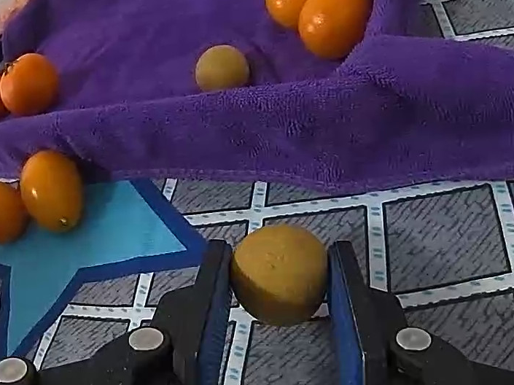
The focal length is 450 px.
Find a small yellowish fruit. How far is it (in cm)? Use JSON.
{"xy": [280, 275], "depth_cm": 10.6}
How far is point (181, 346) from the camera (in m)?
0.075
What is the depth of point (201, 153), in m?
0.171
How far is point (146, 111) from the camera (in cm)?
16.9
